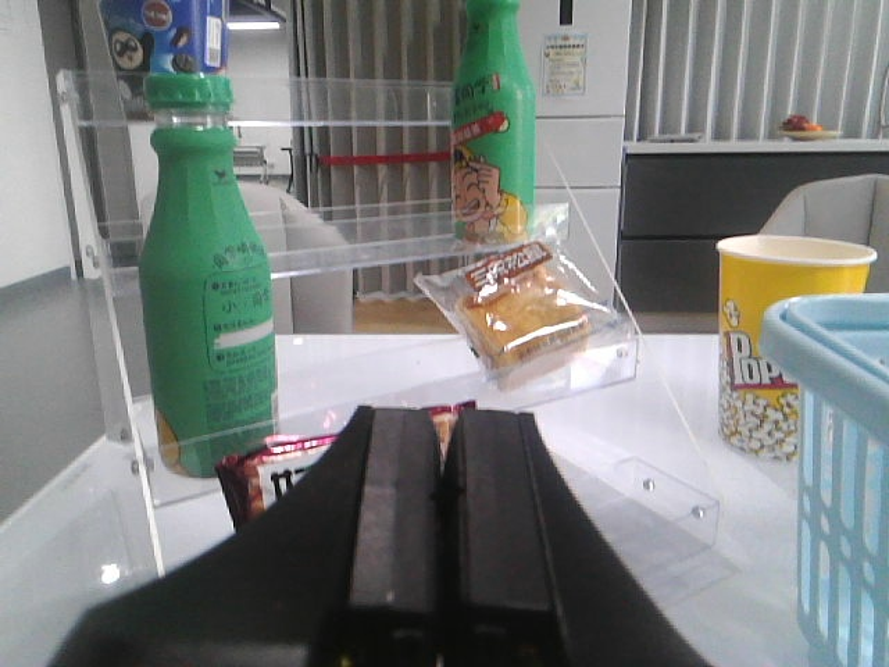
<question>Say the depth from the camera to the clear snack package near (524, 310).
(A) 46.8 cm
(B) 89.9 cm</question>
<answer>(A) 46.8 cm</answer>
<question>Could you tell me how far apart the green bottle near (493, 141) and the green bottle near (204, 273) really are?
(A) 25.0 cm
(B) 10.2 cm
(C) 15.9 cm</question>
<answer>(A) 25.0 cm</answer>
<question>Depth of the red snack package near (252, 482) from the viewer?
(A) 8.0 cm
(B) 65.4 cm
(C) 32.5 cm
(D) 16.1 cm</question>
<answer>(C) 32.5 cm</answer>
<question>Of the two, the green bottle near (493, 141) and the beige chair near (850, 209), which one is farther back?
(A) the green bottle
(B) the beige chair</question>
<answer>(B) the beige chair</answer>
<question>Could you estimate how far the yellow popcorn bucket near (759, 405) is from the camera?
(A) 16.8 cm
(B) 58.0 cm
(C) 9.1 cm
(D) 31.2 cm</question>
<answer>(B) 58.0 cm</answer>
